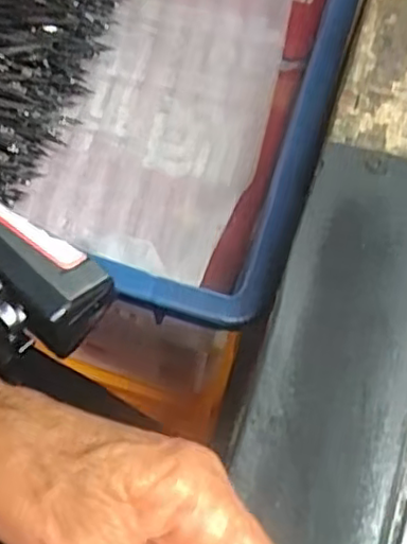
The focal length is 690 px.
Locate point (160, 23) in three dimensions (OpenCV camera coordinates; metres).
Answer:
(-0.030, -0.173, 0.474)

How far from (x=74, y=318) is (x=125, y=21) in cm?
32.1

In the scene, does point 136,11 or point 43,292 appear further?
point 136,11

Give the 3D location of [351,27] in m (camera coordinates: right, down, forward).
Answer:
(0.081, -0.136, 0.389)

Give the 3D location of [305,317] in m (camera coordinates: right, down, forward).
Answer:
(0.040, 0.018, 0.286)

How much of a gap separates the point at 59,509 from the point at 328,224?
0.555 feet

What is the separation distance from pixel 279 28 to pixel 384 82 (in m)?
0.16

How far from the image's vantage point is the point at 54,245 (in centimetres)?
23.1

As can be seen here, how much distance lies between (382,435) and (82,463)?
0.415 feet

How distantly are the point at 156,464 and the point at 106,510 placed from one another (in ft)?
0.06

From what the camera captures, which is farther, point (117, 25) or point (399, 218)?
point (117, 25)

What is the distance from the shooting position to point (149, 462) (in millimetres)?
197

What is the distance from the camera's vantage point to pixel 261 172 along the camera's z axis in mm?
434

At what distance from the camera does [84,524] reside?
0.595 feet

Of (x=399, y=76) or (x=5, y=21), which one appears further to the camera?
(x=5, y=21)

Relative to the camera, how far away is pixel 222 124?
45.1 centimetres

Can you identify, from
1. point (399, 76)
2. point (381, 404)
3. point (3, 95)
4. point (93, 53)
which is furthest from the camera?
point (93, 53)

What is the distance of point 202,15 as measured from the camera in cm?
47.3

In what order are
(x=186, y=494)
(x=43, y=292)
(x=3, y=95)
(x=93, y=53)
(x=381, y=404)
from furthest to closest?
(x=93, y=53)
(x=3, y=95)
(x=381, y=404)
(x=43, y=292)
(x=186, y=494)

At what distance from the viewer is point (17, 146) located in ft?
1.31

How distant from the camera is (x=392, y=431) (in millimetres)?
271

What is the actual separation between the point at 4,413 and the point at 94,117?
0.29 meters

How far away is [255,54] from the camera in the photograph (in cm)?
46.5
